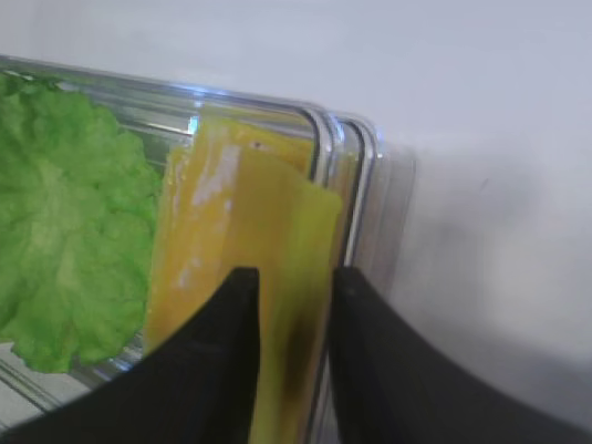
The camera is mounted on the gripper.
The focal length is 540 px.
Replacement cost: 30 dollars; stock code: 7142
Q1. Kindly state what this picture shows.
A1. The picture shows a dark gripper positioned near yellow, slice-like pieces in a clear container, with a ruffled green item resembling lettuce to the left.

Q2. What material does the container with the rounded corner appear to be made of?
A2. Clear plastic

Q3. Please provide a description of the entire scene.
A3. A clear container with a rounded corner rests on a pale, plain surface and holds yellow, slice-like pieces. A ruffled green item resembling lettuce lies at the left. Two dark, blurred gripper fingers extend into view from the bottom edge, close to the yellow pieces.

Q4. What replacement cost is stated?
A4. 30 dollars

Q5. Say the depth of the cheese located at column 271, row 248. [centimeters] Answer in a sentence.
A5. The image puts the cheese located at column 271, row 248 at a depth of 13.4 centimetres.

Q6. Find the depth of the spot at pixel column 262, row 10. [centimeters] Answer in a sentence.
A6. Measured from the camera, the spot at pixel column 262, row 10 is 21.4 centimetres away.

